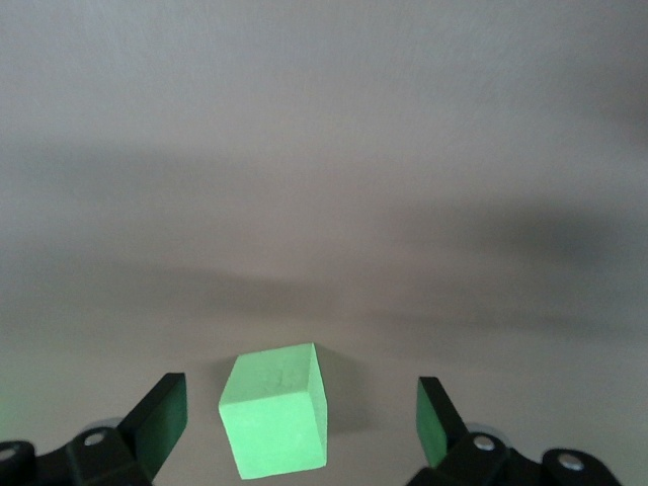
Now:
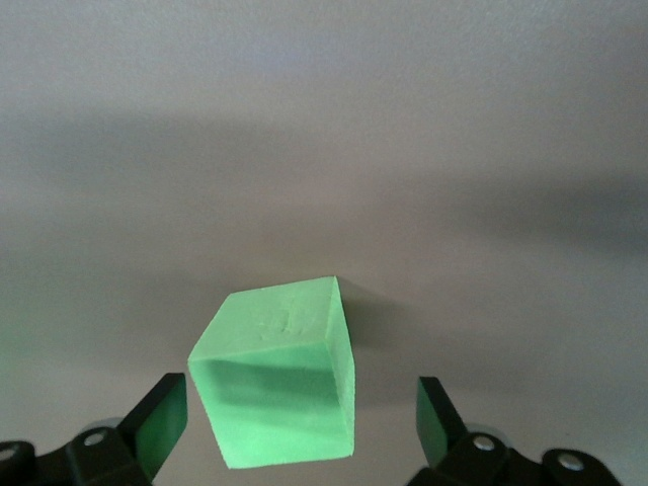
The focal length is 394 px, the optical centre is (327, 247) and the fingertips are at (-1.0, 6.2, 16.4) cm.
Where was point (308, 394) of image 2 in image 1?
[296, 426]
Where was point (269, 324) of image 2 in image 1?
[270, 379]
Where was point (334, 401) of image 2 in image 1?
[313, 430]
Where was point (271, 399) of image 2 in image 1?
[272, 431]
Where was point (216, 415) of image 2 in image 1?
[235, 443]
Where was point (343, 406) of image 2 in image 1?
[319, 434]
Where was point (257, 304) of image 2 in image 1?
[260, 364]
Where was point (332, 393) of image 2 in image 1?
[311, 425]
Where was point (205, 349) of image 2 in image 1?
[229, 397]
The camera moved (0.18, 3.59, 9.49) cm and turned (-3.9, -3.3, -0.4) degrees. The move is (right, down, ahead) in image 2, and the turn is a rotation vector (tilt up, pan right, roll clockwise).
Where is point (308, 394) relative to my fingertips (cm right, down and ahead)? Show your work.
Same point in image 1: (296, 426)
Lens distortion: small
With the camera's turn undone = (296, 426) rotated by (3.9, 3.3, 0.4) degrees = (318, 394)
Shift in x = 318 - 308 = 10 px
Pixels from centre = 318 - 327 = -9 px
Depth = (focal length * move right - pixels from centre * move ahead) / shift = (394 * 0.18 - (-9) * 9.49) / 10 = (70.92 - (-85.41)) / 10 = 156.33 / 10 = 15.6 cm
Right of the camera = (x - centre x) * depth / focal length = (308 - 327) * 15.6 / 394 = -0.8 cm
Down from the camera = (y - centre y) * depth / focal length = (394 - 247) * 15.6 / 394 = 5.8 cm
Offset = (right, down, depth) - fingertips = (-0.8, 5.8, 15.6) - (-1.0, 6.2, 16.4) = (0.2, -0.4, -0.8) cm
Is that point where the fingertips would close? yes
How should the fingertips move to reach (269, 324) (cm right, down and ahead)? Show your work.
Same point in image 1: (270, 379)
Lens distortion: small
With the camera's turn undone = (270, 379) rotated by (3.9, 3.3, 0.4) degrees = (293, 349)
Shift in y = 349 - 324 = 25 px
Pixels from centre = 349 - 247 = 102 px
Depth = (focal length * move down - pixels from centre * move ahead) / shift = (394 * 3.59 - 102 * 9.49) / 25 = (1414.46 - 967.98) / 25 = 446.48 / 25 = 17.9 cm
Right of the camera = (x - centre x) * depth / focal length = (269 - 327) * 17.9 / 394 = -2.6 cm
Down from the camera = (y - centre y) * depth / focal length = (324 - 247) * 17.9 / 394 = 3.5 cm
Offset = (right, down, depth) - fingertips = (-2.6, 3.5, 17.9) - (-1.0, 6.2, 16.4) = (-1.6, -2.7, 1.5) cm
Is that point where the fingertips would close? no
